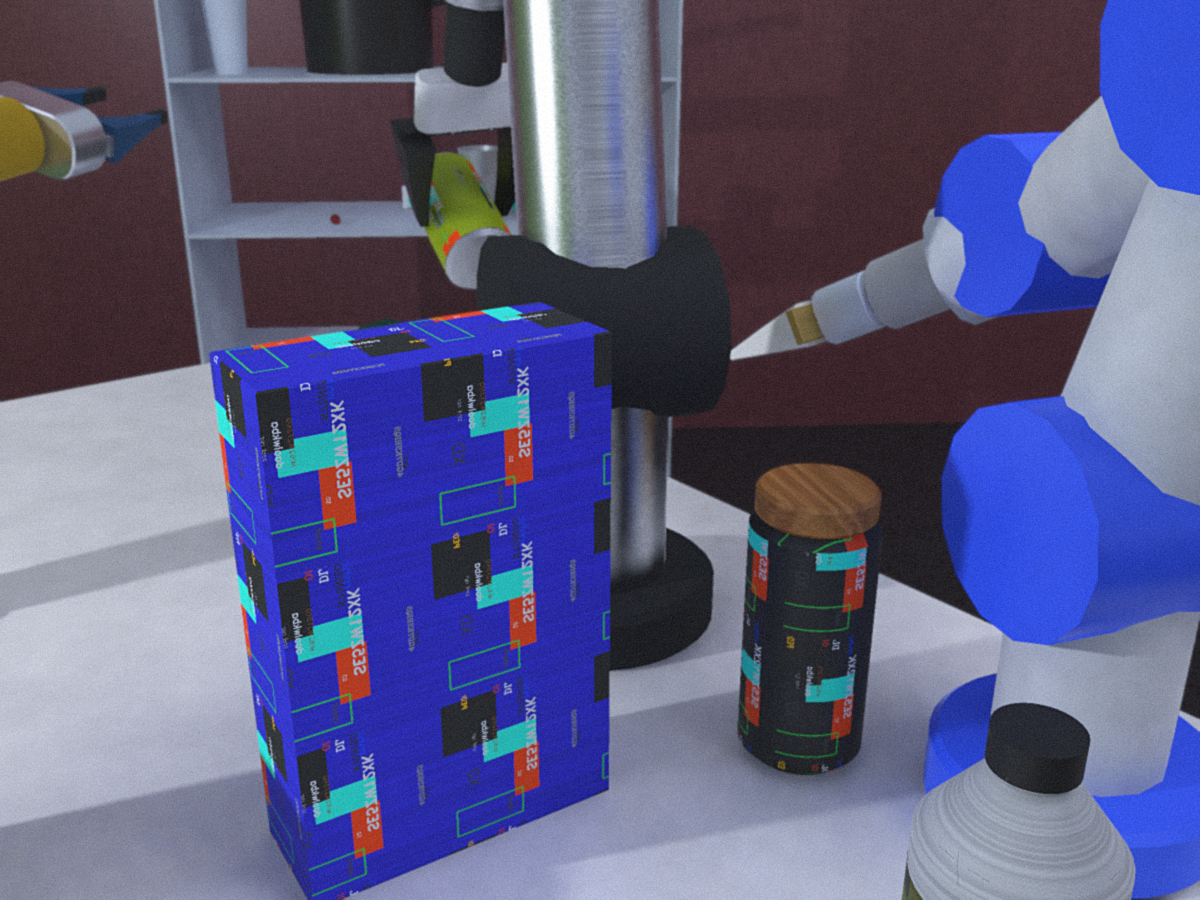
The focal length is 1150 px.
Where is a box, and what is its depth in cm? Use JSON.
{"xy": [422, 581], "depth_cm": 46.3}
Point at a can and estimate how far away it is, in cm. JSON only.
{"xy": [460, 217], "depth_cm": 98.6}
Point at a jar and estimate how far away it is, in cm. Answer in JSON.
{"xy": [808, 616], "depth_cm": 53.3}
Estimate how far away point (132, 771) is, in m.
0.574
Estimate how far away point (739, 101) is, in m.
2.582
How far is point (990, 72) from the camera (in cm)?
259.6
